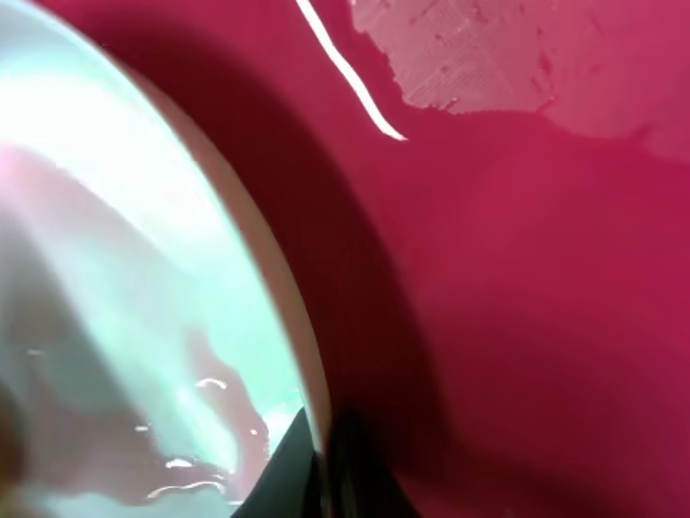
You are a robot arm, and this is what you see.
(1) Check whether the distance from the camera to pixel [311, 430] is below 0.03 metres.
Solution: No.
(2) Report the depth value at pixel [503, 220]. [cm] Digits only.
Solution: 7.0
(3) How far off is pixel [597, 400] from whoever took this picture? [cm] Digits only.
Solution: 7.0
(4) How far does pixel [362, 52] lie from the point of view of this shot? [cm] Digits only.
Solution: 7.4
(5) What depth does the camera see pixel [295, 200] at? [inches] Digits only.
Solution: 3.5
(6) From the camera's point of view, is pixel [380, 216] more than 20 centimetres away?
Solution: No.
